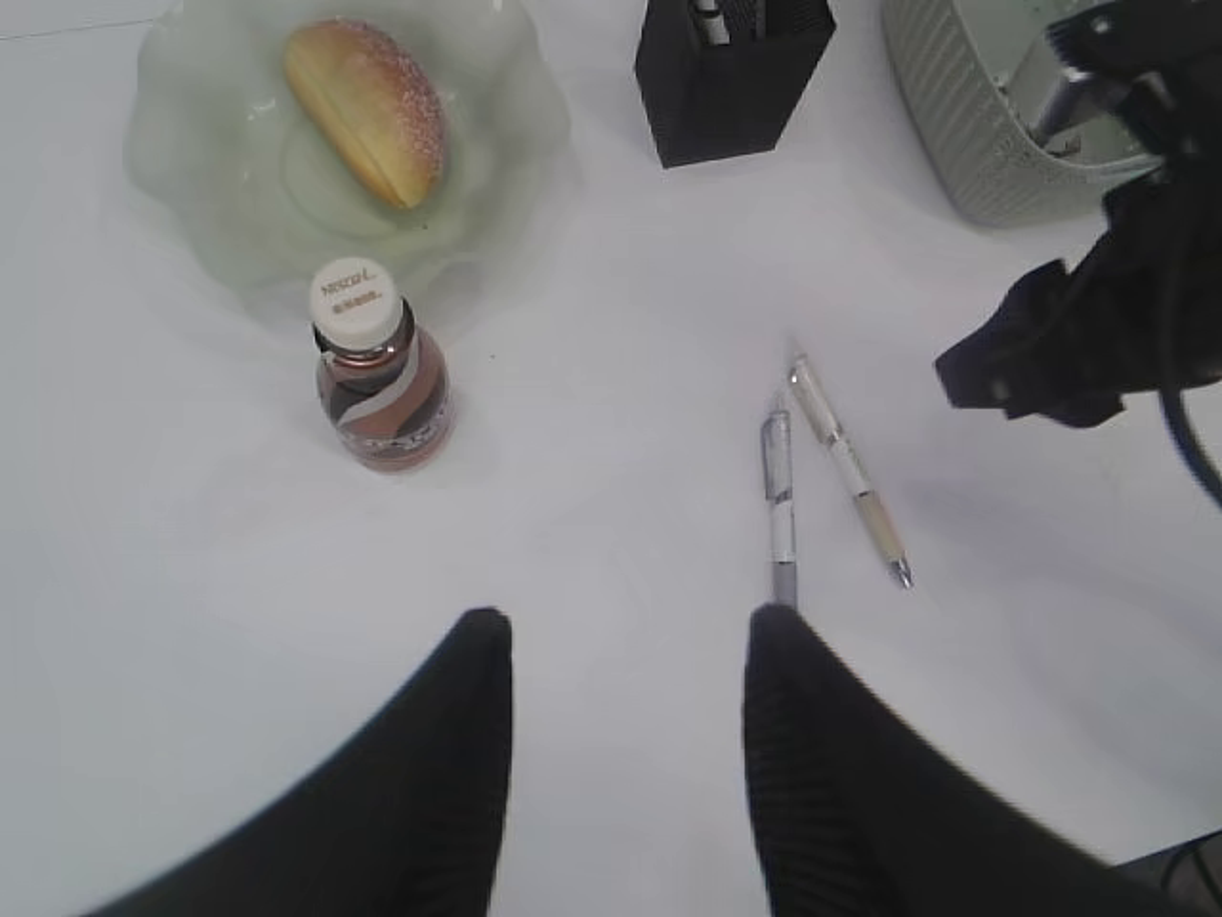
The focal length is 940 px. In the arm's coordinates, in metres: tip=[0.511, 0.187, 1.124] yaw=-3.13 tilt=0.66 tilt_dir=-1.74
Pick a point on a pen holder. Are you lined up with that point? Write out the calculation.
Pen holder: at (736, 88)
Where the gripper would land if lowered straight down: (517, 689)
Offset right in the picture ~ 0.099 m
Offset up in the picture ~ 0.303 m
Picture right, in the arm's axes = (cos(yaw), sin(yaw)) = (cos(-3.13), sin(-3.13)) = (-1.000, -0.012)
Picture up, in the arm's axes = (-sin(yaw), cos(yaw)) = (0.012, -1.000)
Move = offset right * picture right + offset up * picture up = 0.099 * (-1.000, -0.012) + 0.303 * (0.012, -1.000) = (-0.095, -0.304) m
New position = tip + move = (0.511, 0.187) + (-0.095, -0.304) = (0.416, -0.117) m
Length of the move = sqrt((-0.095)**2 + (-0.304)**2) = 0.318 m
Lined up (within 0.02 m)? 0.318 >= 0.02, so no
